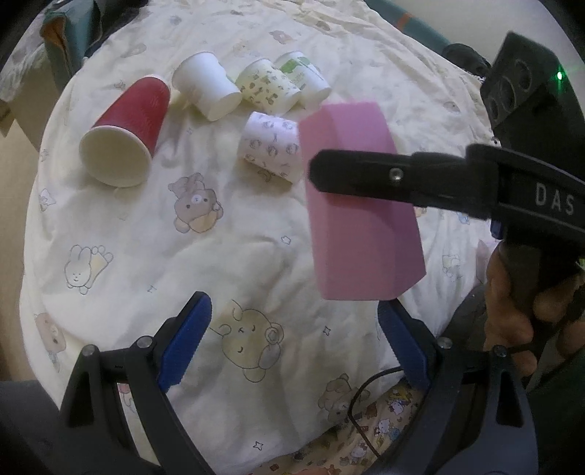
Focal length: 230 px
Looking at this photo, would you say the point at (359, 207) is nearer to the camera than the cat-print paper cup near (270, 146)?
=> yes
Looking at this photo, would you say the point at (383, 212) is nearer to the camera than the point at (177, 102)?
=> yes
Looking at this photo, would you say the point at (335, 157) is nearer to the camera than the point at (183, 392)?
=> yes
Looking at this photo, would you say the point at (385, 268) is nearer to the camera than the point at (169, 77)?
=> yes
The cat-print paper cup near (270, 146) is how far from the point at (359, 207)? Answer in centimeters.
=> approx. 14.2 centimetres
